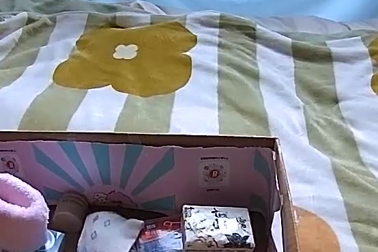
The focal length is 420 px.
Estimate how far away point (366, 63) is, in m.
0.711
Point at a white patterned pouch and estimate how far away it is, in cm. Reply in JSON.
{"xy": [104, 239], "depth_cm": 38.0}
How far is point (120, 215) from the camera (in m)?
0.410
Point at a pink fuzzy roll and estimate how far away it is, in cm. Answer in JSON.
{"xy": [12, 209], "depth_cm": 34.5}
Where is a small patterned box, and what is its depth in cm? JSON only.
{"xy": [217, 230], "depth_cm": 37.0}
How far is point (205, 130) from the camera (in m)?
0.561
